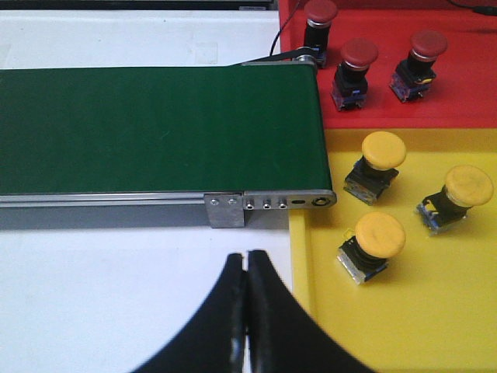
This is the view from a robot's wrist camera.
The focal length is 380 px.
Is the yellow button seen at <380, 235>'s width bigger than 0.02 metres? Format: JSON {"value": true}
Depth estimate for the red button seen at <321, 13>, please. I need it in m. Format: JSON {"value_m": 0.431}
